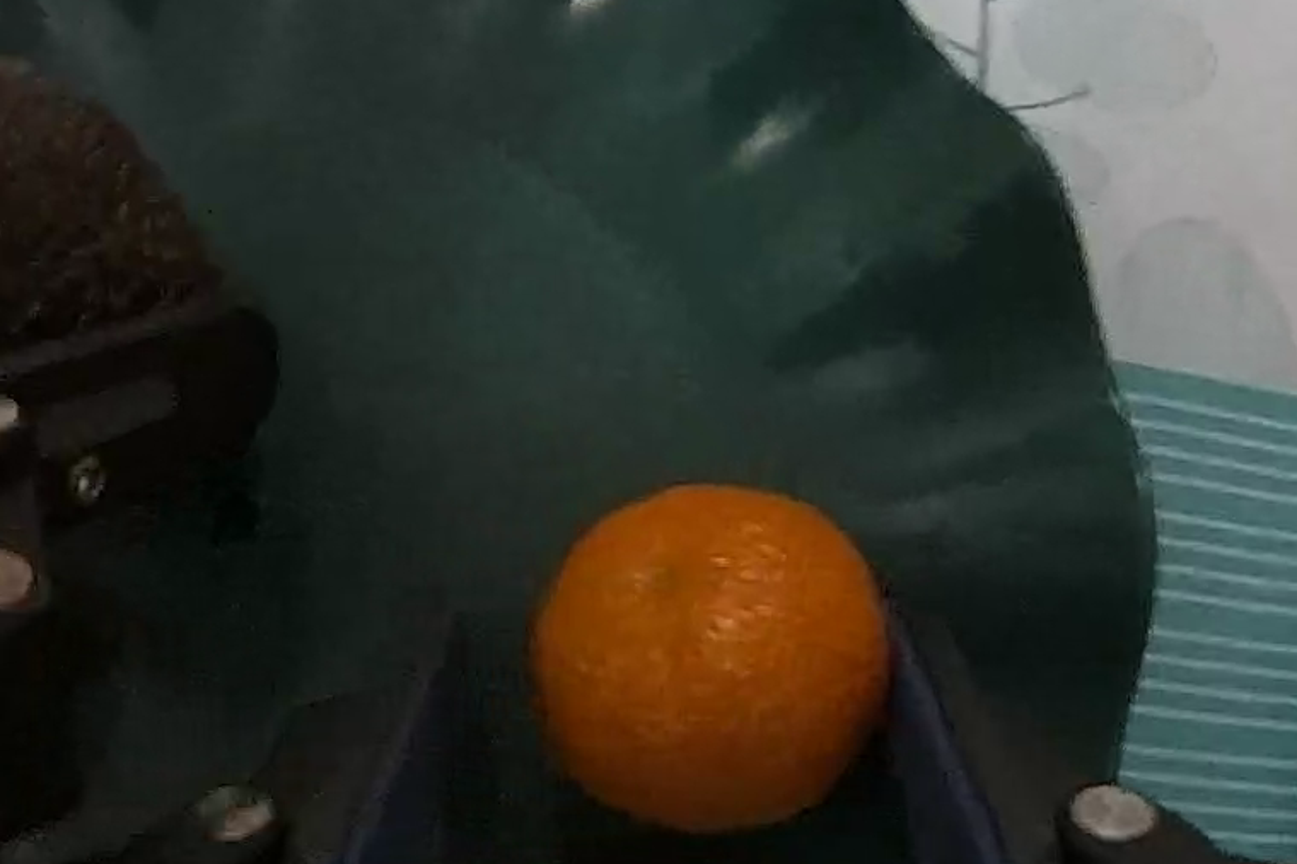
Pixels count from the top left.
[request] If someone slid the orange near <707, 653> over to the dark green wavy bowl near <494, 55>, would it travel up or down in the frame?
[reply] Up
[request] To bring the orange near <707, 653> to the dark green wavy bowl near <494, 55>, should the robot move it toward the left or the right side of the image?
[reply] Left
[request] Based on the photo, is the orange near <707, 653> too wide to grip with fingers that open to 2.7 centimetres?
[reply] Yep
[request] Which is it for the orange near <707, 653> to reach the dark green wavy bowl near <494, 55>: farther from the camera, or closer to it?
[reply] Farther
